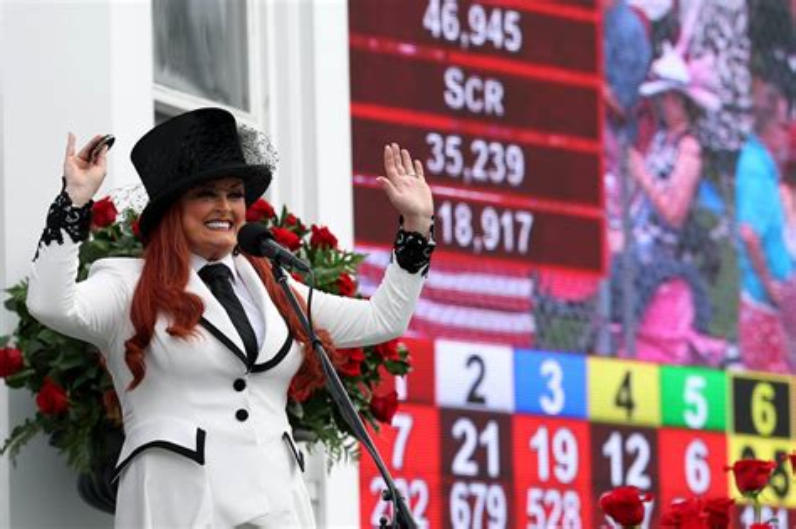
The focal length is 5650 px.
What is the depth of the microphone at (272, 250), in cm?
1008.6
